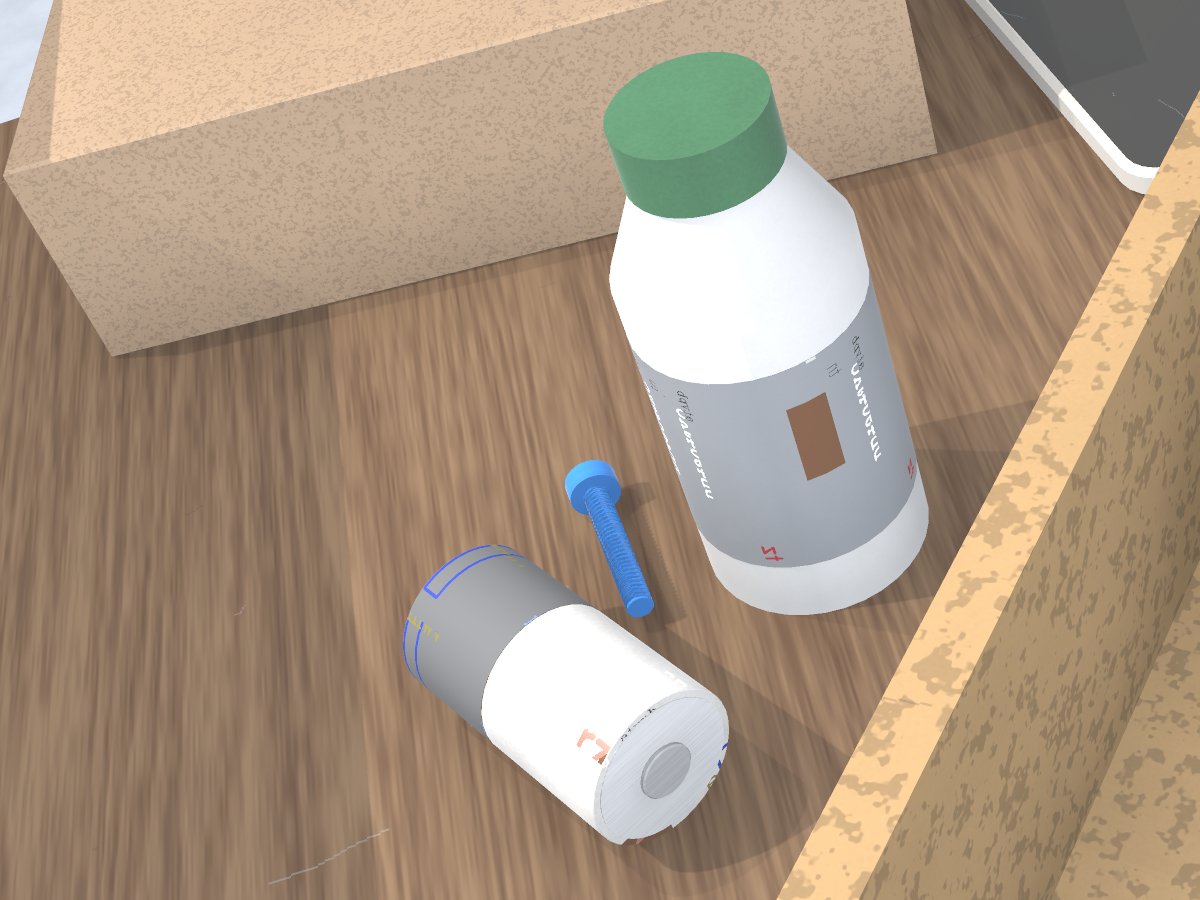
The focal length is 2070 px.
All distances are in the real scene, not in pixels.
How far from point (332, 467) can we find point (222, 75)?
10.1 cm

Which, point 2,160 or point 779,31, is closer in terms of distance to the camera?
point 779,31

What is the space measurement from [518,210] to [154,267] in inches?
3.70

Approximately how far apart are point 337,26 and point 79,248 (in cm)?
8.6

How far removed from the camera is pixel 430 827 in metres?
0.41

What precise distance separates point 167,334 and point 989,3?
22.9cm

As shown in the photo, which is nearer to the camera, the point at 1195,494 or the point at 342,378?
the point at 1195,494

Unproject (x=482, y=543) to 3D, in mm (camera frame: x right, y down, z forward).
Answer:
(-26, 21, 459)

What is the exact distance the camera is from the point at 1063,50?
20.12 inches

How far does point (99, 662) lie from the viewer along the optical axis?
0.47m

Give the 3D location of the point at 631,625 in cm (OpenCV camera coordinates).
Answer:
(0.7, 3.6, 43.0)

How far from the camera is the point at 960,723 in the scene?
30.3 cm

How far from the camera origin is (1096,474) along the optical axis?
336 millimetres

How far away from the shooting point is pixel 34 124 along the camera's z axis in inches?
20.30

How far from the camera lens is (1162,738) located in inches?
14.64

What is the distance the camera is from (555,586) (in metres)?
0.41

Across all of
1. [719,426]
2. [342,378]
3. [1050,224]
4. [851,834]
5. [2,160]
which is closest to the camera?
[851,834]

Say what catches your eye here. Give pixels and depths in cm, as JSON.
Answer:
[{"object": "battery", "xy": [566, 693], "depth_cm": 37.9}]
